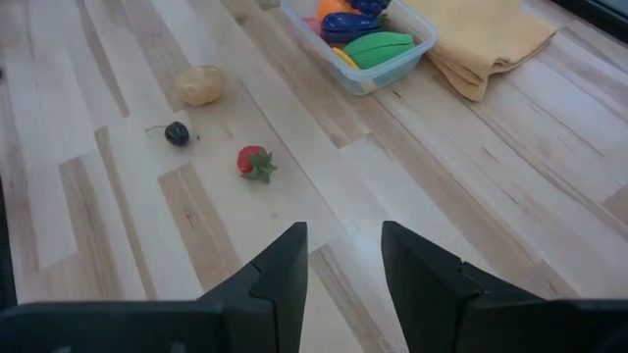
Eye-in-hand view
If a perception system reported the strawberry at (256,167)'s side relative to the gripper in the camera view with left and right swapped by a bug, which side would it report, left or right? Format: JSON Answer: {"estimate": "right"}
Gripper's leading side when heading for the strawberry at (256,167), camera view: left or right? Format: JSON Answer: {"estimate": "left"}
